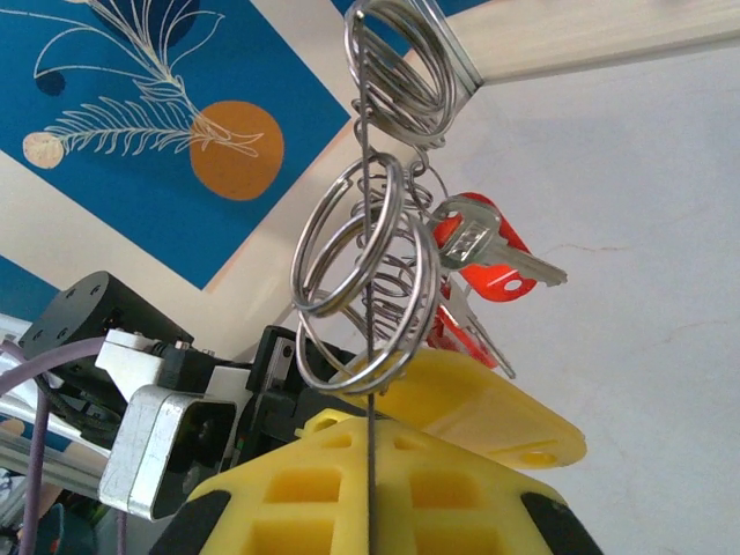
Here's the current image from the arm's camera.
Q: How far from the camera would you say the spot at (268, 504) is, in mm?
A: That's 62 millimetres.
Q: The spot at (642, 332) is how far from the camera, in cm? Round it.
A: I'd estimate 37 centimetres.
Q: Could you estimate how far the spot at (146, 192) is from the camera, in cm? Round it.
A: About 72 centimetres.
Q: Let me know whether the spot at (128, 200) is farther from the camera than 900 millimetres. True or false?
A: False.
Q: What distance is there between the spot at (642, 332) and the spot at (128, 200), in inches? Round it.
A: It comes to 28 inches.
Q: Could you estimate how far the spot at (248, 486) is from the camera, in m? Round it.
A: It's roughly 0.07 metres from the lens.
